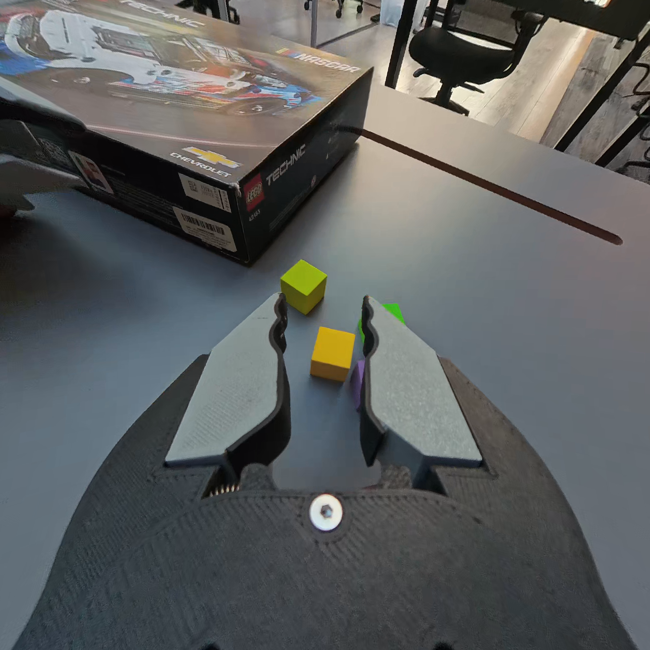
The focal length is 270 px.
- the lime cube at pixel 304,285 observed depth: 20 cm
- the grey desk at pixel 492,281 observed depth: 25 cm
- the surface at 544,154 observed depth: 39 cm
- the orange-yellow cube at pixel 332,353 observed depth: 17 cm
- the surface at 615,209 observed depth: 34 cm
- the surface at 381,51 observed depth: 267 cm
